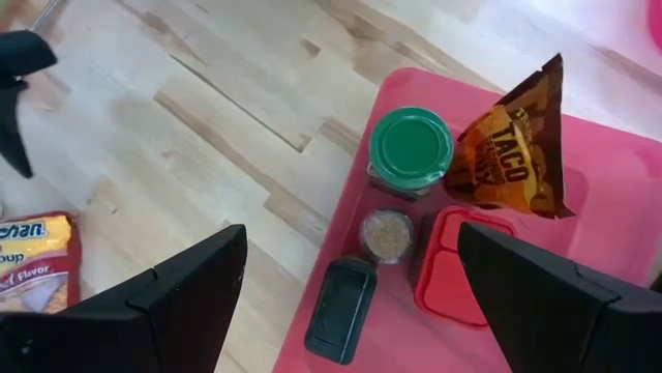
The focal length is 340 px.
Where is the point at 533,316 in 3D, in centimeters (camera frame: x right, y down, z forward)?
(4.9, 3.2, 8.0)

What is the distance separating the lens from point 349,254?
0.920 feet

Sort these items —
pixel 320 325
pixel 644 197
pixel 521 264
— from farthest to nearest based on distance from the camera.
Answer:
1. pixel 644 197
2. pixel 320 325
3. pixel 521 264

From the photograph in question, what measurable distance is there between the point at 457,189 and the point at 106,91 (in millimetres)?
348

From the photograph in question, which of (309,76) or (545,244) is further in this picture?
(309,76)

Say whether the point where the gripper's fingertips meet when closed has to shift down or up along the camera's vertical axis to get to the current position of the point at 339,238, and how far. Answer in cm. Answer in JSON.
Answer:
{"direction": "down", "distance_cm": 2.7}

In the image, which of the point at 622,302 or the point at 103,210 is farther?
the point at 103,210

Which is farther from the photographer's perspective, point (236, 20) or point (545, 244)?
point (236, 20)

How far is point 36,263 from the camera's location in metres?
0.289

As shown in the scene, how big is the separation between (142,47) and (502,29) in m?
0.339

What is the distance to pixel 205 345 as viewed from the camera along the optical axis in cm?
7.9

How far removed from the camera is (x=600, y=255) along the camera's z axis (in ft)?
0.839

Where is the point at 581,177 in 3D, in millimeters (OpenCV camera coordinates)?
(199, -5, 263)

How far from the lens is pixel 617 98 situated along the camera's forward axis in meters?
0.265

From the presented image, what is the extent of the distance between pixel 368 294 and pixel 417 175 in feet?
0.252

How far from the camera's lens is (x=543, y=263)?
7.9 cm

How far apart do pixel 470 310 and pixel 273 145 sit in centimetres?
20.2

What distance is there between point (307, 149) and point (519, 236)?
0.188 meters

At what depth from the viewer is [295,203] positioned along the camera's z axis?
11.63 inches

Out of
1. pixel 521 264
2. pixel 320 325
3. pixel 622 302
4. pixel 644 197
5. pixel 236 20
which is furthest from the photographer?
pixel 236 20

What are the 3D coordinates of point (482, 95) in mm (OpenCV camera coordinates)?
(128, -74, 281)

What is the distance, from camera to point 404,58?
0.294 meters

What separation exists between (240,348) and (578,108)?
345mm

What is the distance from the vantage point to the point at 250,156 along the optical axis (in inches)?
12.04

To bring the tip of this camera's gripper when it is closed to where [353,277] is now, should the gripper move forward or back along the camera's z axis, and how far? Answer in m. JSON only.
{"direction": "forward", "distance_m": 0.093}

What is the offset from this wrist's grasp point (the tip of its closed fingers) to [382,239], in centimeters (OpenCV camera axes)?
(2.5, 1.9, 11.8)

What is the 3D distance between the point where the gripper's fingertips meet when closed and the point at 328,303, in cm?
10.7
